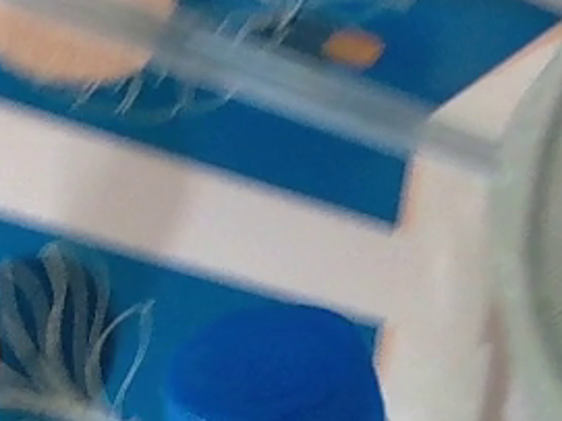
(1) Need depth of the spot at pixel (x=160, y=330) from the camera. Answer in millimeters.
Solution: 822 millimeters
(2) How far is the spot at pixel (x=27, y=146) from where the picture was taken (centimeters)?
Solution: 82 centimeters
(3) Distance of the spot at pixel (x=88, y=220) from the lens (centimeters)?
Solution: 82 centimeters
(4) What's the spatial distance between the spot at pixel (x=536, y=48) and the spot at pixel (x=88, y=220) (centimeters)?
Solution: 47 centimeters
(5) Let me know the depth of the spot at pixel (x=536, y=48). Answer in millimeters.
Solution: 798 millimeters
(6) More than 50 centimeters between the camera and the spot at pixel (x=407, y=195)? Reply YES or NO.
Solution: YES
